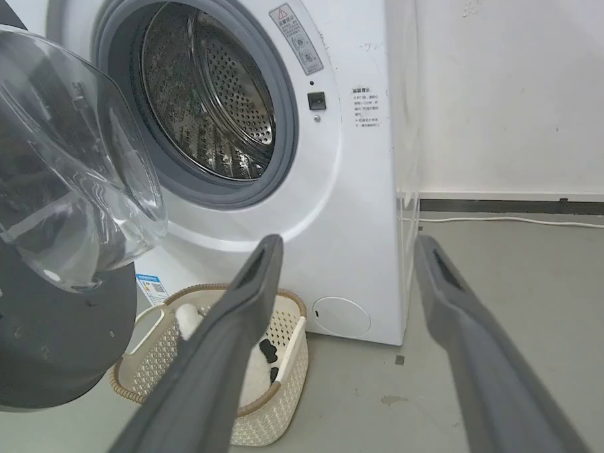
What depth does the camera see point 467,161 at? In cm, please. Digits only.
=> 87.7
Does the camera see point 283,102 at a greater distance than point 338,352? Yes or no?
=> No
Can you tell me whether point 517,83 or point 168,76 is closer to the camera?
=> point 168,76
